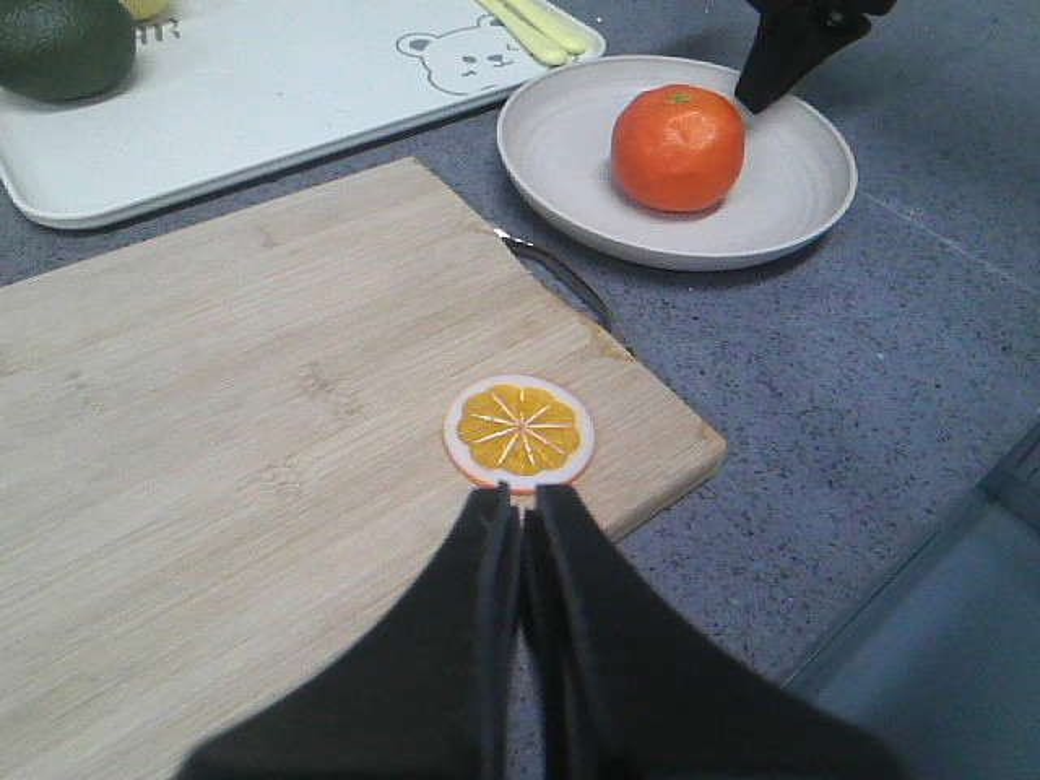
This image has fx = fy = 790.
[request] Give your best guess for how wide the orange slice at 517,431 is.
[reply] Around 57 millimeters, I'd say.
[request] Depth reading at the cutting board at 229,480?
[reply] 290 millimeters.
[request] From the camera, how far is the orange slice at 517,431?
[reply] Somewhere near 305 millimeters.
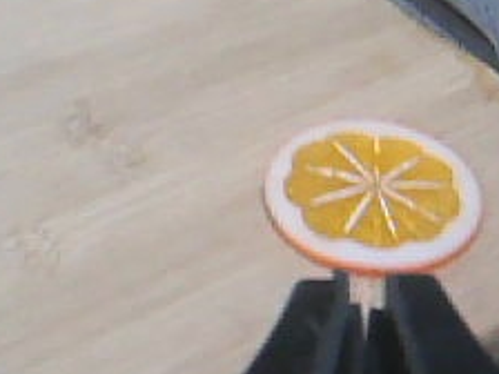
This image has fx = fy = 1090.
[request] Depth reading at the orange slice at 366,194?
[reply] 290 millimeters.
